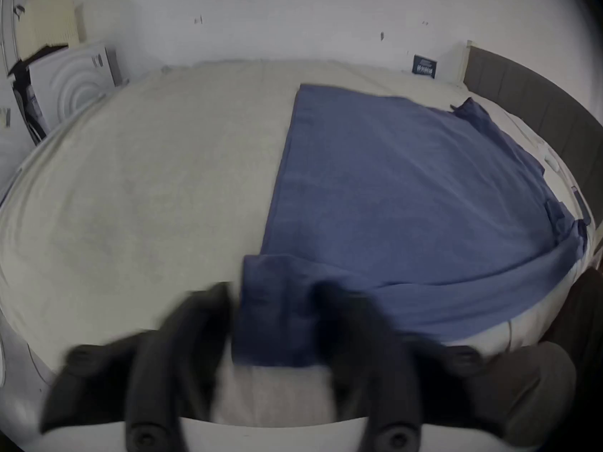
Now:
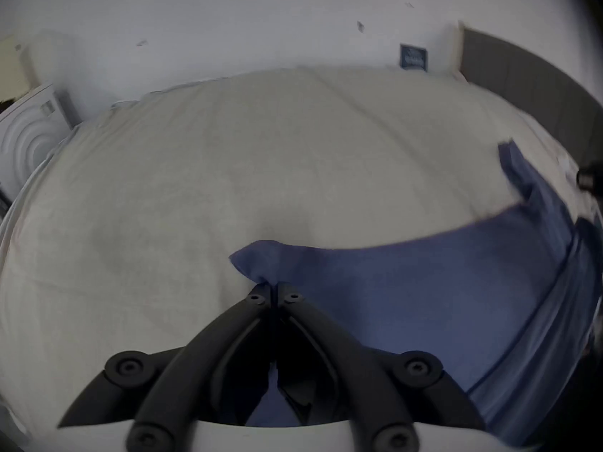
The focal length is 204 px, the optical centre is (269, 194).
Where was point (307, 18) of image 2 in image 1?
[340, 23]
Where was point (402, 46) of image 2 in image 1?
[416, 56]
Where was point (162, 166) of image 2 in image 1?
[247, 88]
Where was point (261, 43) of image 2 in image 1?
[300, 37]
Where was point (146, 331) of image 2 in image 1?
[260, 137]
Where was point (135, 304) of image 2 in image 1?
[249, 128]
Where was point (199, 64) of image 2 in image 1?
[246, 46]
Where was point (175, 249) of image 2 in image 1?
[275, 112]
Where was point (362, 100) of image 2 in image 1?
[378, 82]
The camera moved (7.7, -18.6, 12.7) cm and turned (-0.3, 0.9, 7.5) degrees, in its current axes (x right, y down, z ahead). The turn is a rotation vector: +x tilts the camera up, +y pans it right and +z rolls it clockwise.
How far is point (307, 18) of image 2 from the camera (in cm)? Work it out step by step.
In image 1: (340, 23)
Lens distortion: too large to triangulate
Estimated depth ≈ 63.7 cm
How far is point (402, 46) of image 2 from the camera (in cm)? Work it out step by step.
In image 1: (416, 56)
Lens distortion: too large to triangulate
Estimated depth ≈ 67.5 cm
